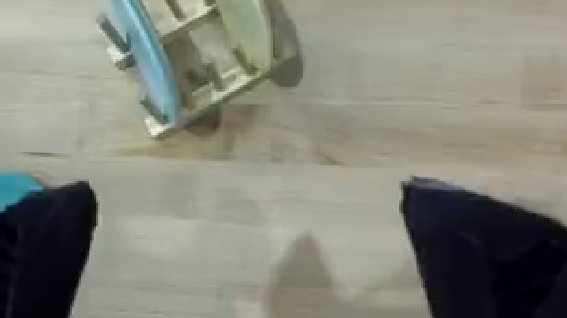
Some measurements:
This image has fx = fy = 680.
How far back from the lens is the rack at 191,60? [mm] 529 mm
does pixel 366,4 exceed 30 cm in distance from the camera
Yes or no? yes
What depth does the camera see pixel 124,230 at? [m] 0.506 m
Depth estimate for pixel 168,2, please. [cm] 49.7 cm
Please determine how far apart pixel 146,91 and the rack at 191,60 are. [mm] 62 mm
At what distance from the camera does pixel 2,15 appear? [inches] 21.9 in
